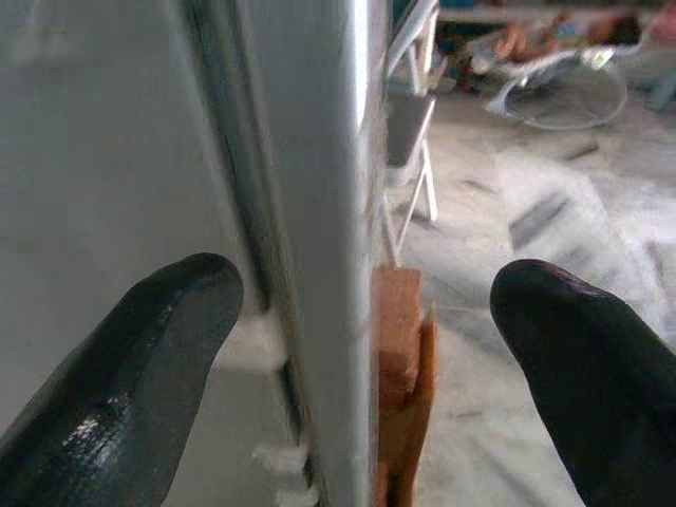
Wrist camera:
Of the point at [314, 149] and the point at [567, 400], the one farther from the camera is the point at [314, 149].
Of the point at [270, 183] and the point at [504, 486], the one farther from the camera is the point at [504, 486].
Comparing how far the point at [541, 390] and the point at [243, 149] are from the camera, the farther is the point at [243, 149].
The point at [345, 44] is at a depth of 10.2 cm.
